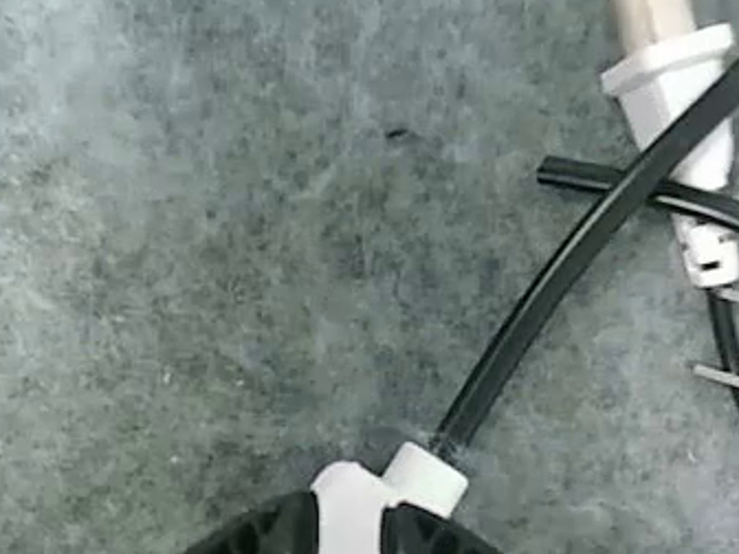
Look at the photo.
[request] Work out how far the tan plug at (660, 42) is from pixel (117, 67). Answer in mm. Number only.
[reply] 83
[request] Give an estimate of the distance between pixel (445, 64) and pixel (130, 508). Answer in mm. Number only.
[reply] 84
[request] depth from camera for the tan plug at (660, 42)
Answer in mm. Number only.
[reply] 153
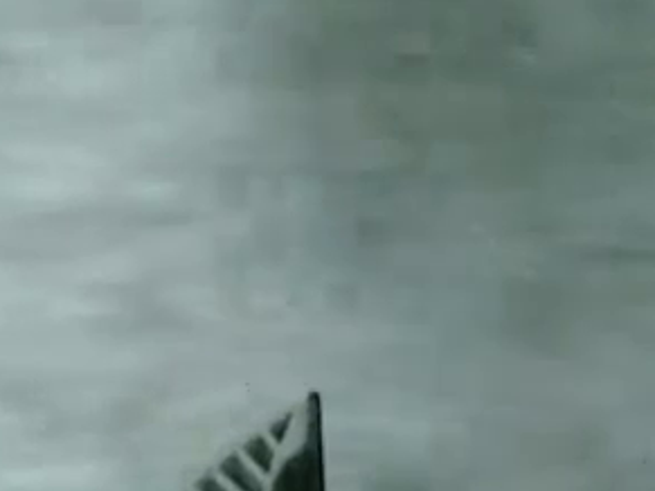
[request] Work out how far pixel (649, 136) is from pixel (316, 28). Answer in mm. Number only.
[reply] 51
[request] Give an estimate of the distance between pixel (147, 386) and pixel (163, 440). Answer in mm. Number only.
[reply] 9
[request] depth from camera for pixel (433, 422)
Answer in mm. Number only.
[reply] 158
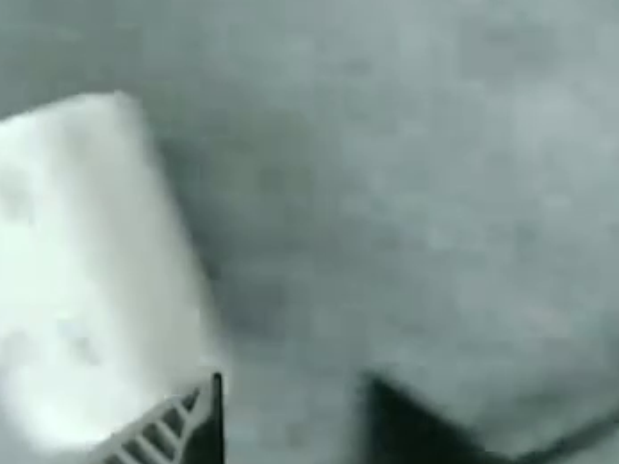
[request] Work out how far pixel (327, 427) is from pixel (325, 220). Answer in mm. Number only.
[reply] 36
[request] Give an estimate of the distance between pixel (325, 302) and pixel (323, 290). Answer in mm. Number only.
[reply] 2
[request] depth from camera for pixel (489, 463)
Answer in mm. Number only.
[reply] 104
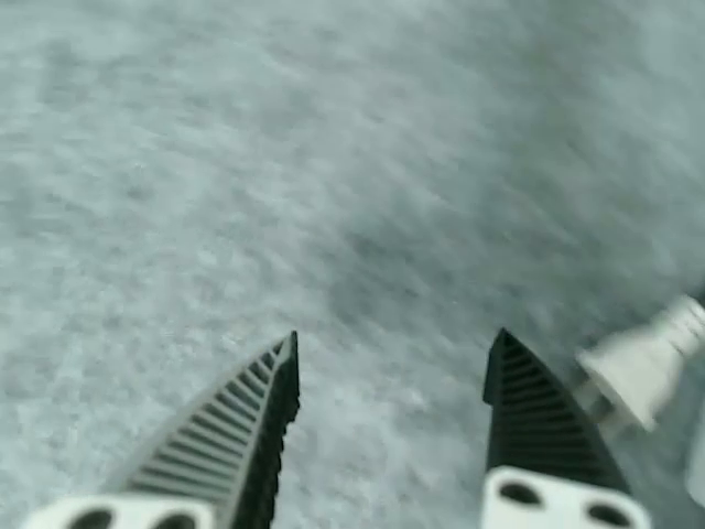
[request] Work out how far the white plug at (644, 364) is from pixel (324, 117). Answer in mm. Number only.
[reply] 121
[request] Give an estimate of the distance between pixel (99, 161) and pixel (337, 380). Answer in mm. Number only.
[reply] 101
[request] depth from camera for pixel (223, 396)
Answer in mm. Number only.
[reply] 99
